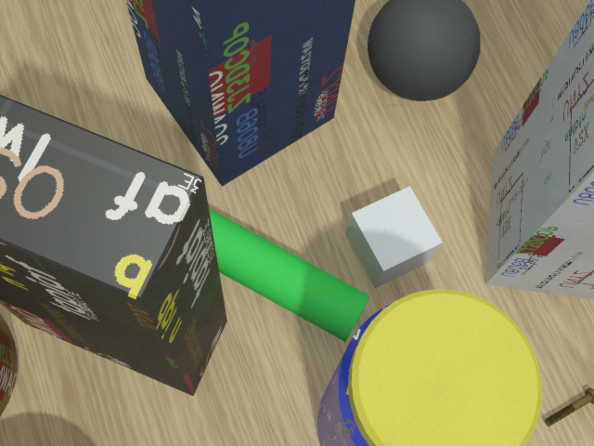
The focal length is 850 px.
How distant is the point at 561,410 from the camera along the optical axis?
39.6 centimetres

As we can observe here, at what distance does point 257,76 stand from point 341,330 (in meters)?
0.122

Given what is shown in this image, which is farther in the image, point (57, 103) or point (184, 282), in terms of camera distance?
point (57, 103)

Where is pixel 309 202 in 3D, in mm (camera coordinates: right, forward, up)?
(6, 430, 11)

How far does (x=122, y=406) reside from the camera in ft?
1.289

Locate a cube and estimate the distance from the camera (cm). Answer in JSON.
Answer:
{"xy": [393, 237], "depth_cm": 39.2}

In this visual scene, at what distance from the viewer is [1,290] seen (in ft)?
1.055

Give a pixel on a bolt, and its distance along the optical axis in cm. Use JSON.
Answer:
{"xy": [571, 407], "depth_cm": 39.6}

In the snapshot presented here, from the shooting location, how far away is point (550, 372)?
1.334ft

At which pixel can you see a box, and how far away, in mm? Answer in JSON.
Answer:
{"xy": [107, 247], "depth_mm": 227}

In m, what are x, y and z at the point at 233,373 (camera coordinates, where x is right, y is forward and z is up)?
(-0.030, 0.400, -0.071)

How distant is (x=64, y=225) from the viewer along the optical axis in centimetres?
22.8

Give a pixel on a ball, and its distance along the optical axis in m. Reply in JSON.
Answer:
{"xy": [423, 47], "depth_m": 0.403}

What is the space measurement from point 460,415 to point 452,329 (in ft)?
0.089

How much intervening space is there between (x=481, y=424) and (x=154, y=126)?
248mm

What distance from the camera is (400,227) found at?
39.4cm

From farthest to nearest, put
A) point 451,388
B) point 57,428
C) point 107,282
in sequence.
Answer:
1. point 57,428
2. point 451,388
3. point 107,282

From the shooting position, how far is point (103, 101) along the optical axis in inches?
17.47

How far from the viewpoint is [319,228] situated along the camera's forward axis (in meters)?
0.426

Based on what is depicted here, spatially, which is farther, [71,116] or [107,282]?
[71,116]

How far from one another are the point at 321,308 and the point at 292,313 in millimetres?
27
